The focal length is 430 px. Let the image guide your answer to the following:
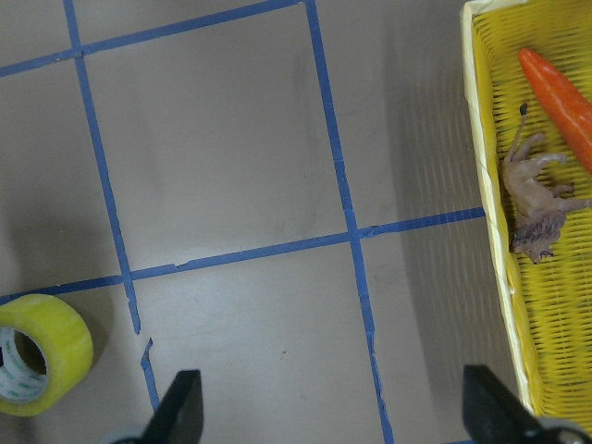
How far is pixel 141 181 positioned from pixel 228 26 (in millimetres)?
179

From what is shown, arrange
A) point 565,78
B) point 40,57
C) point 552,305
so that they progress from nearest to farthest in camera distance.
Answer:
point 565,78, point 552,305, point 40,57

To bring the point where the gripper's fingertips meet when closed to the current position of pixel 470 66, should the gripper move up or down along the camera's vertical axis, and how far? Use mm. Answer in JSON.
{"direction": "up", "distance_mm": 185}

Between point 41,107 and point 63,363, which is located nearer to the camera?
point 63,363

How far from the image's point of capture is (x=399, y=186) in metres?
0.42

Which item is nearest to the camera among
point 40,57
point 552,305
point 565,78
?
point 565,78

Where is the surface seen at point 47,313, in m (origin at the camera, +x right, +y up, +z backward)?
(-0.248, -0.089, -0.426)

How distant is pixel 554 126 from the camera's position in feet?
1.30

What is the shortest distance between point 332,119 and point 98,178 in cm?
25.0

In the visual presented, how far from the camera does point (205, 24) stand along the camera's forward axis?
423 mm

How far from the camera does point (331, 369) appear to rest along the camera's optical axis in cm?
44.8

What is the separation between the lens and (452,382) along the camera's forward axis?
0.44m

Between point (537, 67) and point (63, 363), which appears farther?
point (63, 363)

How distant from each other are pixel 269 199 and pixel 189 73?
149mm

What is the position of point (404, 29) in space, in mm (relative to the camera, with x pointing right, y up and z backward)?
(102, 185, -407)

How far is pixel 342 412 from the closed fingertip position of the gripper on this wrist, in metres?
0.33

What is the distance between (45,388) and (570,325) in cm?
50.7

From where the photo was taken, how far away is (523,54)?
378 millimetres

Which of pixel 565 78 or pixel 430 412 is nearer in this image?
pixel 565 78

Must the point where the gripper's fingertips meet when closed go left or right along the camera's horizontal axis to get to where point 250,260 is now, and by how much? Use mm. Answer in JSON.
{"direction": "left", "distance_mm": 61}

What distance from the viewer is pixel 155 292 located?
17.95 inches

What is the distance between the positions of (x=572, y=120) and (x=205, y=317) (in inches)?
15.52

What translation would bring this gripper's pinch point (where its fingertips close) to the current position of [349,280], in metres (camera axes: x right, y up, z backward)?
(0.041, 0.000, -0.276)

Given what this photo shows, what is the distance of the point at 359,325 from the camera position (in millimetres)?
440

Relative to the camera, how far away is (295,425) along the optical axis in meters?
0.46

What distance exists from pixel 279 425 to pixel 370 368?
11.7 cm

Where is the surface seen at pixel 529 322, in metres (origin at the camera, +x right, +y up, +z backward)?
(0.224, -0.095, -0.414)
